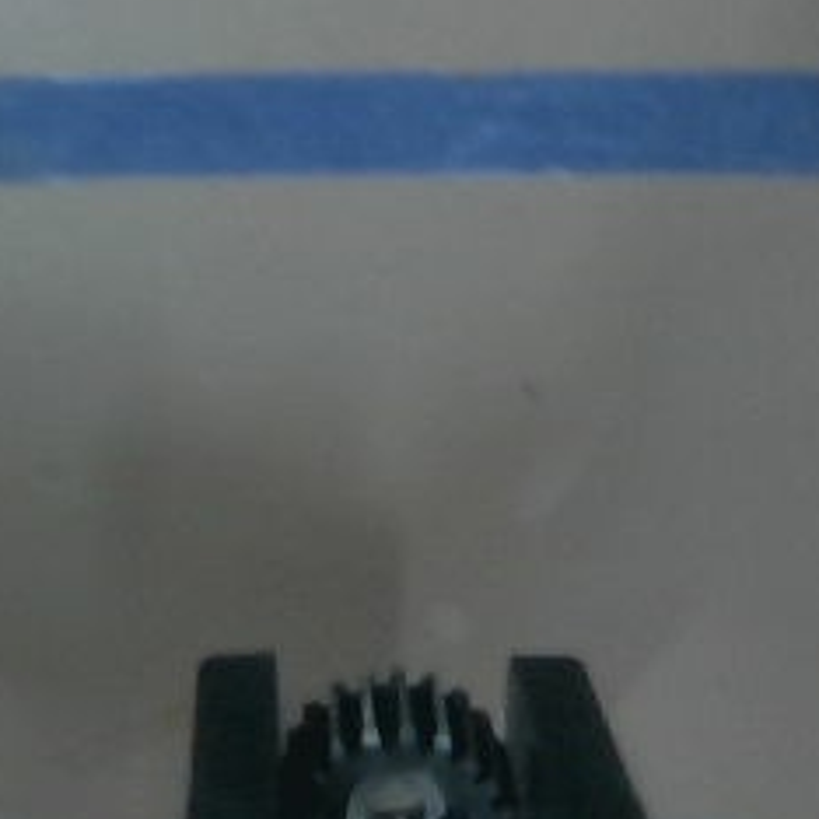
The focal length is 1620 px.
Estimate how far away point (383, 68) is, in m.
0.174
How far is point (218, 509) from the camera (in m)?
0.184
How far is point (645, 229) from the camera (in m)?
0.178
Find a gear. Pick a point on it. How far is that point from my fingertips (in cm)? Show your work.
Where the fingertips would meet: pixel (390, 756), depth ≈ 16.0 cm
Gear: pixel (400, 778), depth ≈ 13.8 cm
Ahead = object depth - fingertip depth = 13.8 - 16.0 = -2.2 cm
Right of the fingertips ≈ -0.1 cm
Down from the fingertips ≈ -0.6 cm
Total distance = sqrt(ahead^2 + right^2 + down^2) = sqrt((-2.2)^2 + (-0.1)^2 + (-0.6)^2) = 2.3 cm
